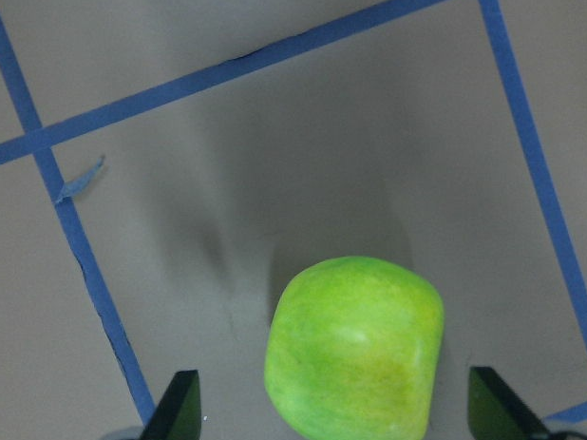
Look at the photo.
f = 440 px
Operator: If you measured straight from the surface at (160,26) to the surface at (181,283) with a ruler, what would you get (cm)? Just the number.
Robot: 13.0
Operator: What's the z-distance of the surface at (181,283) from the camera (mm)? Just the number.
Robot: 230
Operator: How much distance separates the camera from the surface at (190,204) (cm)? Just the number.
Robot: 22.7
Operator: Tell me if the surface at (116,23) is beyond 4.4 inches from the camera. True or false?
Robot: True.
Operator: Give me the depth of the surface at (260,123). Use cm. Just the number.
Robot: 22.4
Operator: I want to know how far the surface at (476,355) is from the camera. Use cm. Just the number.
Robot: 23.8
